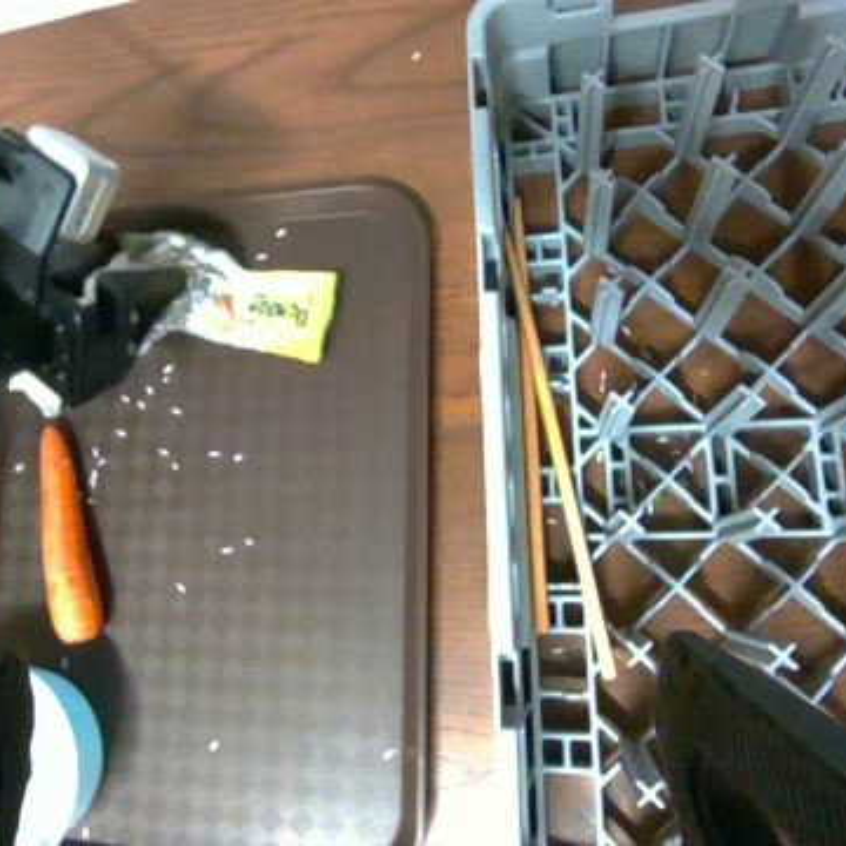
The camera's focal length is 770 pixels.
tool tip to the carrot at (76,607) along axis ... 29.0 cm
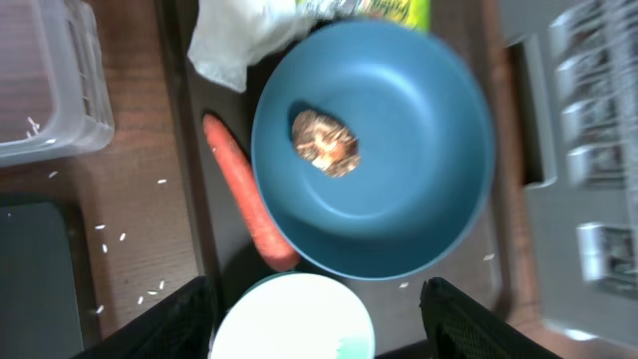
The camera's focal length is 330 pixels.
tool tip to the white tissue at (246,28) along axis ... 21.1 cm
